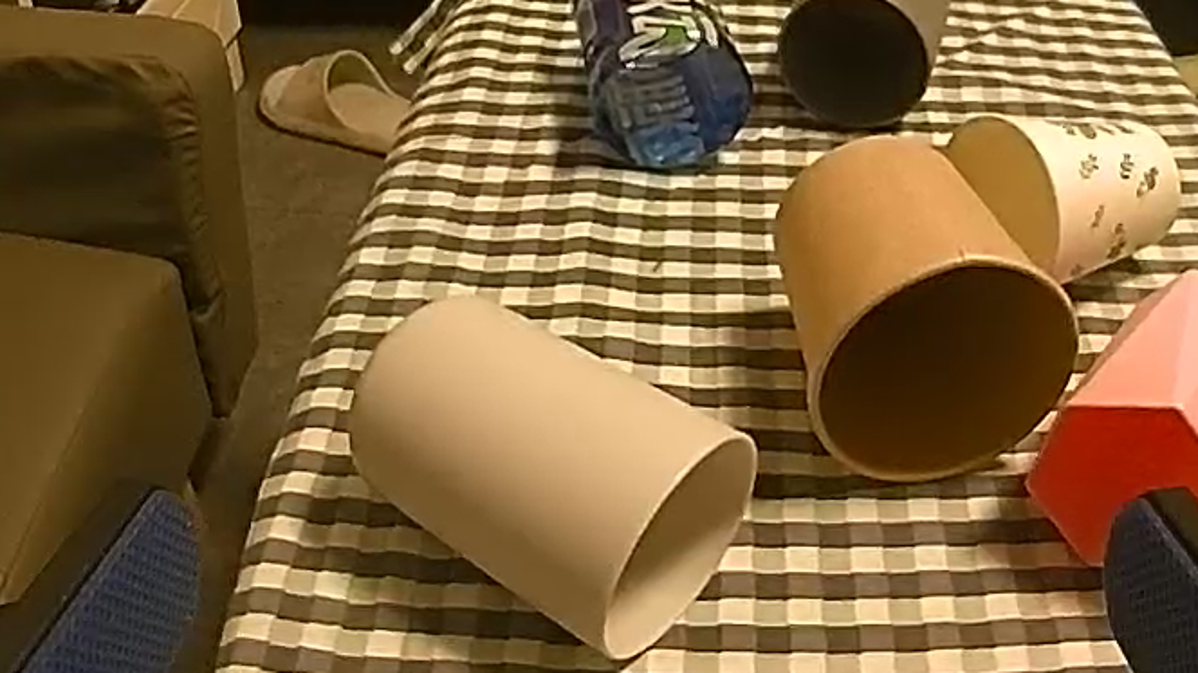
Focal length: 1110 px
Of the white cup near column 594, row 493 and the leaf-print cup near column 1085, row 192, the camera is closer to the white cup.
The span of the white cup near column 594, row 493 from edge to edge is 7 centimetres.
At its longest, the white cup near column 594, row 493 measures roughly 12 centimetres.
